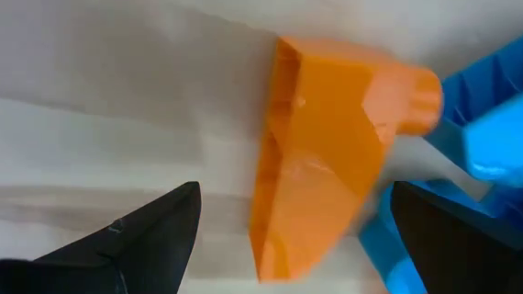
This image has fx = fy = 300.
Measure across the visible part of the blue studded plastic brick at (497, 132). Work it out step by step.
Actual size ≈ 5.6 cm
Endpoints: (497, 50), (497, 182)
Size in the image = 182 - 50 = 132 px
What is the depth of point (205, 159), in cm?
12.6
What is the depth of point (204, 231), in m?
0.15
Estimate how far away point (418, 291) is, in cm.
15.3
